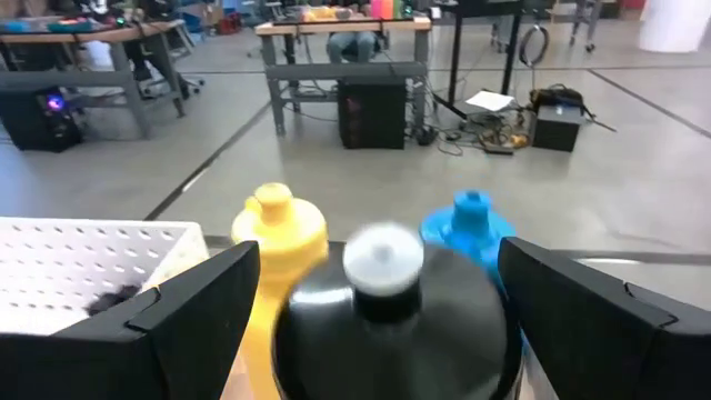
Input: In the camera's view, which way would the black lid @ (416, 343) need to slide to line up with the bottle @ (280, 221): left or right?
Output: left
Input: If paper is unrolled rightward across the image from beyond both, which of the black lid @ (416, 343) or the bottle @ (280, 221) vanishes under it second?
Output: the black lid
